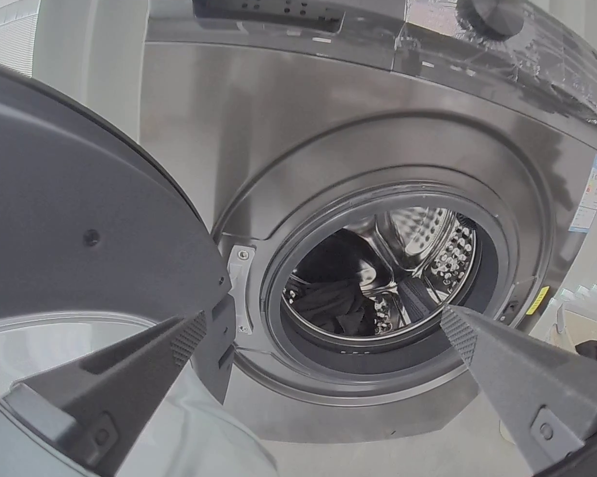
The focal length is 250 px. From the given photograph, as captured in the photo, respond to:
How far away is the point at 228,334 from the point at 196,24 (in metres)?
0.286

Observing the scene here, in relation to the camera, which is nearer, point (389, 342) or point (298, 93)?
point (298, 93)

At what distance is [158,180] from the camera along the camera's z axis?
0.121 m

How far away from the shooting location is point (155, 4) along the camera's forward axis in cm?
13.2

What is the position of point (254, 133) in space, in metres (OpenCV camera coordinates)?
(-0.037, -0.084, 0.192)

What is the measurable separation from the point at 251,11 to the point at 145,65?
10.2 centimetres

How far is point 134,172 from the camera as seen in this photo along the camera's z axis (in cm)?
10.1

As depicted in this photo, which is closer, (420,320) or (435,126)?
(435,126)

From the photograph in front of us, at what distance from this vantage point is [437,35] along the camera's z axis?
134mm

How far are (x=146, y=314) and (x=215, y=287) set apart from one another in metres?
0.073

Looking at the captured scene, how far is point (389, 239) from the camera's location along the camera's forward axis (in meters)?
0.582

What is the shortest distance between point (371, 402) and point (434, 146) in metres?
0.430

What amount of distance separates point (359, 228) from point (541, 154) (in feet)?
1.290

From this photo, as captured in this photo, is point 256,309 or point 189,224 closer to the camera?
point 189,224

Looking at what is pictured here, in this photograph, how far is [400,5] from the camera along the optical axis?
4.95 inches

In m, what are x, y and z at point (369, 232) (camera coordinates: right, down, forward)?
(0.162, -0.010, 0.564)

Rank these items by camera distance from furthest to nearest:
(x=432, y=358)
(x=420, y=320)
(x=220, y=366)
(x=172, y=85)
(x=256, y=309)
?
(x=420, y=320) > (x=432, y=358) > (x=256, y=309) > (x=220, y=366) > (x=172, y=85)

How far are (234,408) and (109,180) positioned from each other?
0.488m

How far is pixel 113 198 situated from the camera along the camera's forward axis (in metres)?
0.093

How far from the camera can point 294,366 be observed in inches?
14.31

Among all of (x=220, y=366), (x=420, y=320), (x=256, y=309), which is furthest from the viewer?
(x=420, y=320)

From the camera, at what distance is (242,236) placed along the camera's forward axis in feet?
0.823

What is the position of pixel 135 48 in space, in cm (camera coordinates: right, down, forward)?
(-15.3, -16.2, 16.3)
